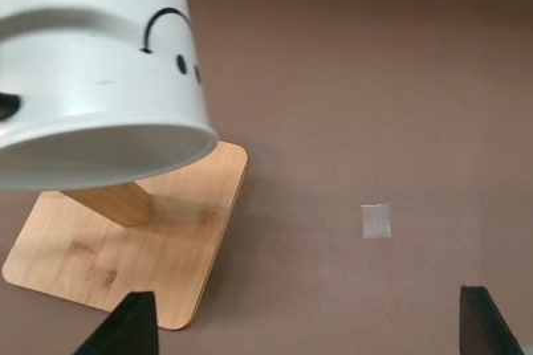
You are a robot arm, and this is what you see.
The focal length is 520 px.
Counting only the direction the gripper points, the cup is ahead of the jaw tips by 0.033 meters.
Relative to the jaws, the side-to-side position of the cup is 0.086 meters to the left.
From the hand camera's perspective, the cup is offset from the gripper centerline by 0.087 meters up.
